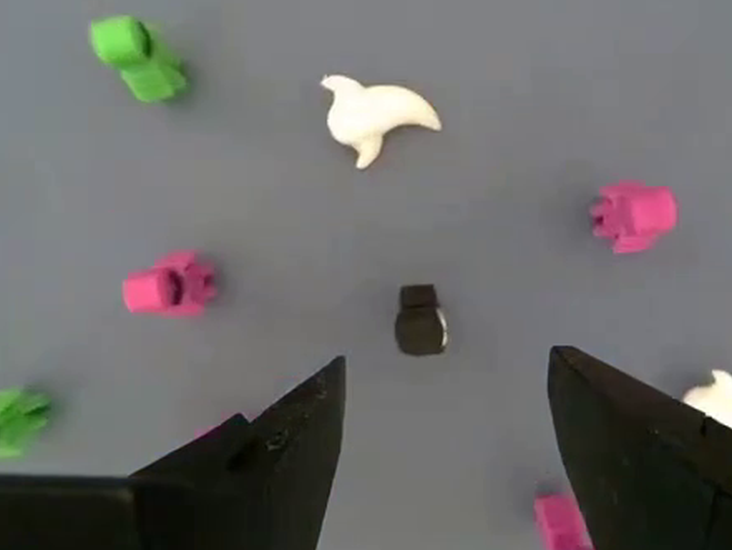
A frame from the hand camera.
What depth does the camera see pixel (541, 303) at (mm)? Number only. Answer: 160
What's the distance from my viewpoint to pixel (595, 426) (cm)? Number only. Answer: 8.3
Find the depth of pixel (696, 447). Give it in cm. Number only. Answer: 6.4
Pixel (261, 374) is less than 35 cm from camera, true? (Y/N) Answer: Y.
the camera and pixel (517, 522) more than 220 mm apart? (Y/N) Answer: N.
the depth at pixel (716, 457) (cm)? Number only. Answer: 6.1
